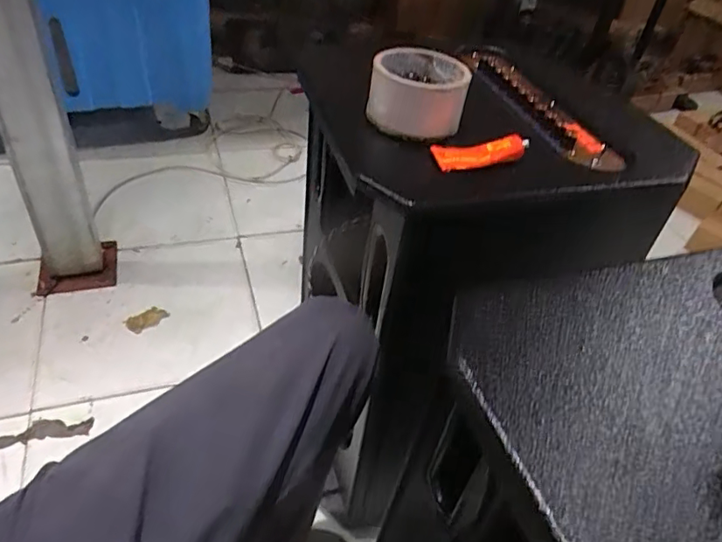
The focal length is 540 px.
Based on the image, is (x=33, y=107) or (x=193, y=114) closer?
(x=33, y=107)

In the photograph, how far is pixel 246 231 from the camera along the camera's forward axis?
1271 mm

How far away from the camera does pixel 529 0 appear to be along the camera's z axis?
244.5 cm

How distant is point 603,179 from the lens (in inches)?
18.41

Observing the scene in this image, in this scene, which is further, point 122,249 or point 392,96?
point 122,249

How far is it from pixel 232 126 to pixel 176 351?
1.019 metres

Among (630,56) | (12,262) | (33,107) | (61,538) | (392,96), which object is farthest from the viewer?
(630,56)

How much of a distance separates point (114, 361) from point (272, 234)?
0.435 metres

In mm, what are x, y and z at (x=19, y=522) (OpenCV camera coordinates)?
(-227, 167, 359)

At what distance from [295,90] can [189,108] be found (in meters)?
0.304

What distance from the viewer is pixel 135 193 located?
128.9 cm

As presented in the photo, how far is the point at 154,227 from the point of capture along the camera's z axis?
122.8 cm

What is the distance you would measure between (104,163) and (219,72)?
68.2 centimetres

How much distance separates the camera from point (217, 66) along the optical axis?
185.0 cm

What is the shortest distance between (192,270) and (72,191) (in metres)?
0.282

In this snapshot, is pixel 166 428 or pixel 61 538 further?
pixel 166 428

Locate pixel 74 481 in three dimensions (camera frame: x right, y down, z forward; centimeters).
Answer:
(-20.2, 14.8, 38.1)

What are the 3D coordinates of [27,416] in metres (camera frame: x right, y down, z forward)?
(-0.542, 0.236, 0.878)

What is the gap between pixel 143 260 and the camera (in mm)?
1152

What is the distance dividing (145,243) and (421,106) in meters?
0.900

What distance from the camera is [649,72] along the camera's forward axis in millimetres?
2022

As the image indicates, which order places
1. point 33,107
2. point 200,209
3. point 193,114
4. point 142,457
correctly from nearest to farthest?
point 142,457
point 33,107
point 200,209
point 193,114

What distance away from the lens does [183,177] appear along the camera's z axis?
4.480 feet
